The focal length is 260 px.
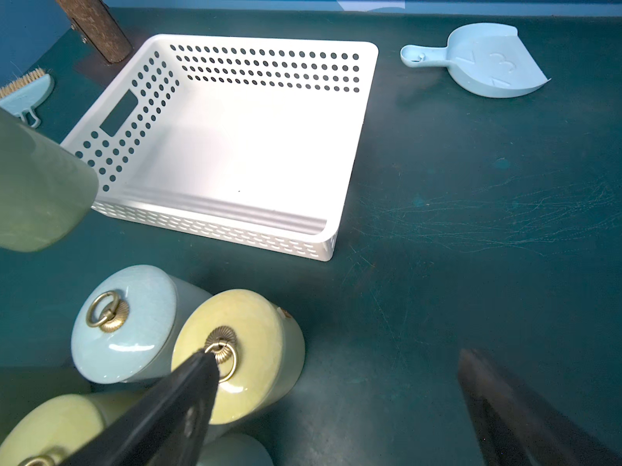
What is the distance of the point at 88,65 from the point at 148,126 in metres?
0.281

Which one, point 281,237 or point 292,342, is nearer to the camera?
point 292,342

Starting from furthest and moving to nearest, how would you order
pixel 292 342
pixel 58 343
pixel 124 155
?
pixel 124 155 > pixel 58 343 > pixel 292 342

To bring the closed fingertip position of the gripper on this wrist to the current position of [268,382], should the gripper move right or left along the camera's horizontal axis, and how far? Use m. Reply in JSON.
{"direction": "left", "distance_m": 0.038}

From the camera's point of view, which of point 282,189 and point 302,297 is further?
point 282,189

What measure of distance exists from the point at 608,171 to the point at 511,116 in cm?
12.9

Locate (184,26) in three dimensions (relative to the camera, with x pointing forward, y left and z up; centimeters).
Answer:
(56.8, 26.9, 41.3)

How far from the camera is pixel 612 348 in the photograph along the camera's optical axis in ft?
0.729

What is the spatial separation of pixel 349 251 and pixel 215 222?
5.77 inches

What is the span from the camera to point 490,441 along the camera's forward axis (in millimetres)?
78

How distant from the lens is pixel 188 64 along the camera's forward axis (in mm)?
420

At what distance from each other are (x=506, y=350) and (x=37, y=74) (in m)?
0.850

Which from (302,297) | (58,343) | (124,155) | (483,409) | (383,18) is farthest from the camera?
(383,18)

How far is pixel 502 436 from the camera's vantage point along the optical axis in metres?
0.076

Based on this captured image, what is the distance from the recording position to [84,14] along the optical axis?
1.494 ft

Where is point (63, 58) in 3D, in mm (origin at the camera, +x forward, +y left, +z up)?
(575, 512, 340)

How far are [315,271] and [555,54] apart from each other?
0.496 m

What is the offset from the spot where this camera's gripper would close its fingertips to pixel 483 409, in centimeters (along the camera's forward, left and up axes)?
(-1.5, -4.7, -0.6)

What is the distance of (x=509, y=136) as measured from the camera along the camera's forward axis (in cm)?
32.9

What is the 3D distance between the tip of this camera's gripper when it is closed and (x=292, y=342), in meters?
0.132

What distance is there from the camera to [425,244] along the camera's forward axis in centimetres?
29.0

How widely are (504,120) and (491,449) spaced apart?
1.310 feet

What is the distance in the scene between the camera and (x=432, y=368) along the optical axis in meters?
0.242

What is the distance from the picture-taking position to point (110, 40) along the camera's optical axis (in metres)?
0.489

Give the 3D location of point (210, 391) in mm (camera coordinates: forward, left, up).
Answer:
(98, 35, -52)

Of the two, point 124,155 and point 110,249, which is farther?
point 124,155

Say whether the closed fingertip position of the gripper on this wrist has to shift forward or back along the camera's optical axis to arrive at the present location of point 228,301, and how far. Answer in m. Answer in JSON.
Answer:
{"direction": "forward", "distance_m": 0.108}
